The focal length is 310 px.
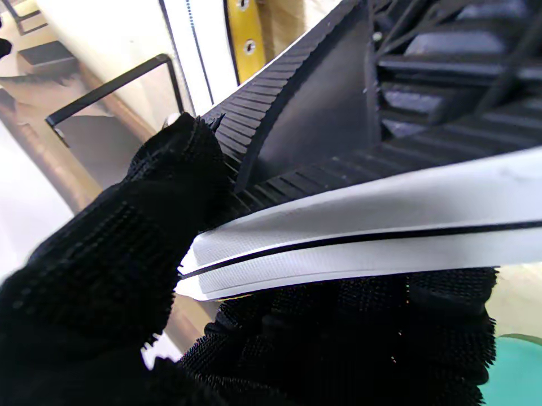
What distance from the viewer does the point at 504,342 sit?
0.690 ft

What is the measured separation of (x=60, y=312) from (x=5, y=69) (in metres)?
0.889

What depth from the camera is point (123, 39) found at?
43.7 cm

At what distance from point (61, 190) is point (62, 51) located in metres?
0.390

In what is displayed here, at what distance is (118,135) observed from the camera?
60.9 cm

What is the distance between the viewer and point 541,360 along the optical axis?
0.634 feet

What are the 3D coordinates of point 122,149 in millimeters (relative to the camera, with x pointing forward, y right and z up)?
(599, -293, 104)

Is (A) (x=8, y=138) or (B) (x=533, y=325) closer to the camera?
(B) (x=533, y=325)

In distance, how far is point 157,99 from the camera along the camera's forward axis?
1.601ft

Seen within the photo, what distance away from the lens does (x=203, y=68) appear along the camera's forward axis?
199 mm

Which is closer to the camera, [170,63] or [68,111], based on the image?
[68,111]

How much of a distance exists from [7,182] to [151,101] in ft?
1.005

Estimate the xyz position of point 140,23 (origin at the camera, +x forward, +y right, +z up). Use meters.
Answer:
(0.364, -0.154, 0.211)

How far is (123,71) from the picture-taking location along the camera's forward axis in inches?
21.18

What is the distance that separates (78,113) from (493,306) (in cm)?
40.3

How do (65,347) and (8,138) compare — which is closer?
(65,347)

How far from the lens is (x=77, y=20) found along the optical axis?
0.539m

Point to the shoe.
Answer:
(384, 236)
